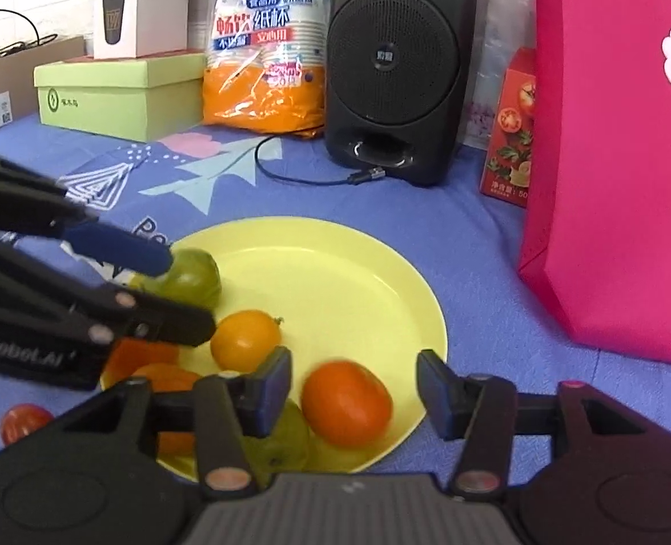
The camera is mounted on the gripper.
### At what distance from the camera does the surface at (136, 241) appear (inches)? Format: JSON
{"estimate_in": 7.2}

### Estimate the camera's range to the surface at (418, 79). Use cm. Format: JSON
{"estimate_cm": 30.9}

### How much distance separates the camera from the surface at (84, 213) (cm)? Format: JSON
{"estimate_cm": 16.7}

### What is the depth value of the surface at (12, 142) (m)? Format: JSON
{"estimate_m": 0.446}

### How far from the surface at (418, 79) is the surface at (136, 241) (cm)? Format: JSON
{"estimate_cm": 24.6}

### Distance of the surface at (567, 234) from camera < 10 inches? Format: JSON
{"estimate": true}

